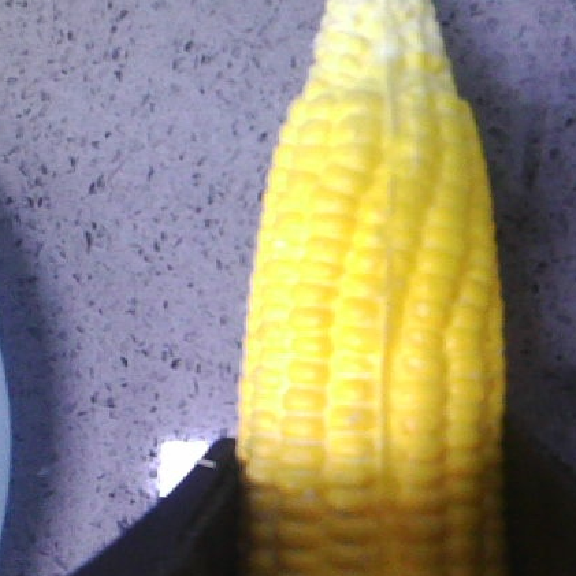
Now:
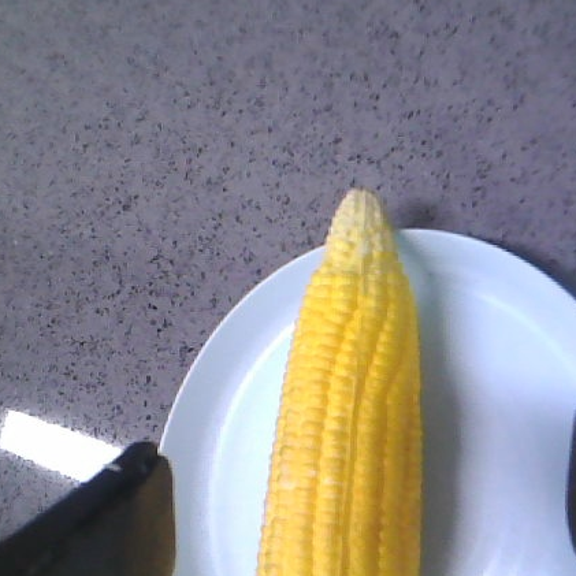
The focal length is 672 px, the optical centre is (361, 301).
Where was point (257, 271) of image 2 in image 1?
out of view
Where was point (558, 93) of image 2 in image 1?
out of view
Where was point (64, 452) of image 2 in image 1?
out of view
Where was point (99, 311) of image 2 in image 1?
out of view
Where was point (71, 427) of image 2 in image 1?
out of view
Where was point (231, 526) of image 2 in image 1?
out of view
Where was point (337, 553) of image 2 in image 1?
out of view
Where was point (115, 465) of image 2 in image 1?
on the gripper
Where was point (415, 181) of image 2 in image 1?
out of view
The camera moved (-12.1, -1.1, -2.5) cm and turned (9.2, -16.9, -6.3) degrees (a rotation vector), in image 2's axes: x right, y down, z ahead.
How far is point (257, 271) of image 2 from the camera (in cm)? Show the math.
In image 1: out of view, so can't triangulate
Depth by eye ≈ 29.4 cm
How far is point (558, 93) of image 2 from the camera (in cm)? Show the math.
In image 1: out of view, so can't triangulate
Depth by eye ≈ 24.7 cm
